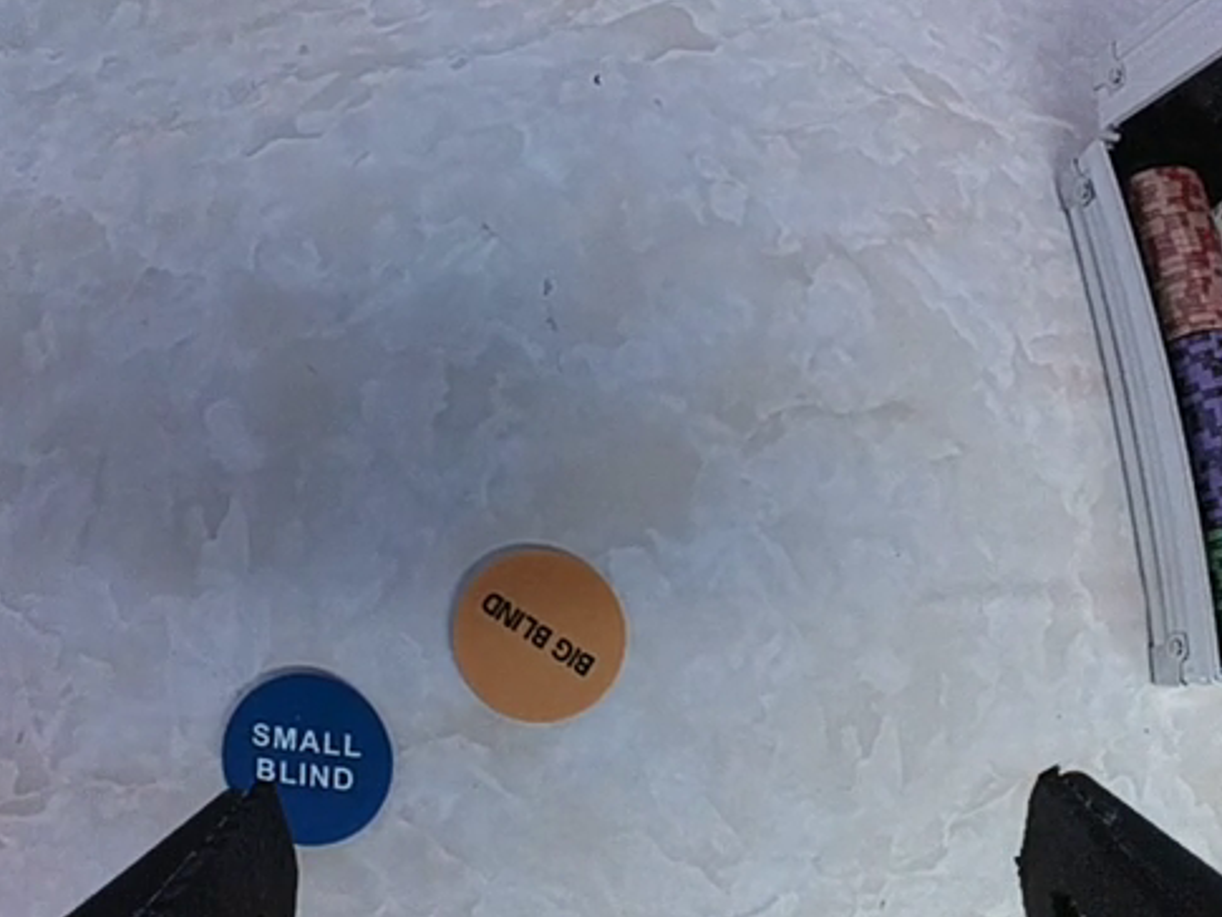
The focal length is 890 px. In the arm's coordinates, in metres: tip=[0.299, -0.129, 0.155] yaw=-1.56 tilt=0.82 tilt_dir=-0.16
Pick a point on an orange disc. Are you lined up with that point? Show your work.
Orange disc: at (542, 633)
Where the gripper would land if lowered straight down: (552, 769)
Offset right in the picture: about -0.003 m
Offset up in the picture: about 0.038 m
Picture right, in the arm's axes = (cos(yaw), sin(yaw)) = (cos(-1.56), sin(-1.56)) = (0.011, -1.000)
Picture up, in the arm's axes = (-sin(yaw), cos(yaw)) = (1.000, 0.011)
Move = offset right * picture right + offset up * picture up = -0.003 * (0.011, -1.000) + 0.038 * (1.000, 0.011) = (0.038, 0.003) m
Goal = tip + move = (0.299, -0.129) + (0.038, 0.003) = (0.337, -0.126) m
Distance to move = sqrt(0.038^2 + 0.003^2) = 0.038 m
Lined up (within 0.02 m)? 0.038 >= 0.02, so no
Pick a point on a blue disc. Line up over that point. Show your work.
Blue disc: at (301, 734)
Where the gripper would land if lowered straight down: (552, 769)
Offset right in the picture: about -0.070 m
Offset up in the picture: about 0.007 m
Picture right, in the arm's axes = (cos(yaw), sin(yaw)) = (cos(-1.56), sin(-1.56)) = (0.011, -1.000)
Picture up, in the arm's axes = (-sin(yaw), cos(yaw)) = (1.000, 0.011)
Move = offset right * picture right + offset up * picture up = -0.070 * (0.011, -1.000) + 0.007 * (1.000, 0.011) = (0.006, 0.070) m
Goal = tip + move = (0.299, -0.129) + (0.006, 0.070) = (0.305, -0.059) m
Distance to move = sqrt(0.006^2 + 0.070^2) = 0.070 m
Lined up before moving (within 0.02 m)? 0.070 >= 0.02, so no
